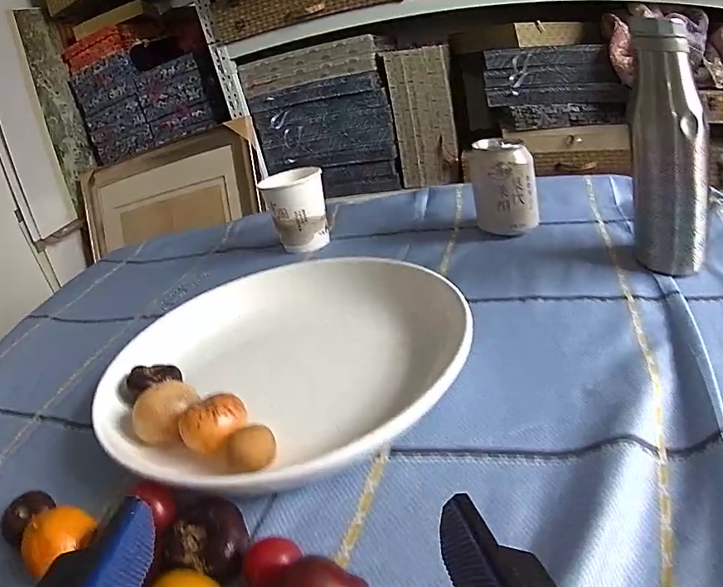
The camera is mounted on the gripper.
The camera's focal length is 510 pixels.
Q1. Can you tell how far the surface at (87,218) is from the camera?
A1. That's 151.7 cm.

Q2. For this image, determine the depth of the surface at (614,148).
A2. Estimated at 119.7 cm.

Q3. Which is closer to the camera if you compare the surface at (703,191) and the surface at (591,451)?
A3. The nearer one is the surface at (591,451).

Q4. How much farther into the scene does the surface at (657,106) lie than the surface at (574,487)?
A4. 11.8 cm more distance.

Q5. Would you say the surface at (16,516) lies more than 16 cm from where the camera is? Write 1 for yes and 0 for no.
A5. 1

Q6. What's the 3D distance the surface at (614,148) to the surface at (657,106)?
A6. About 99.6 cm apart.

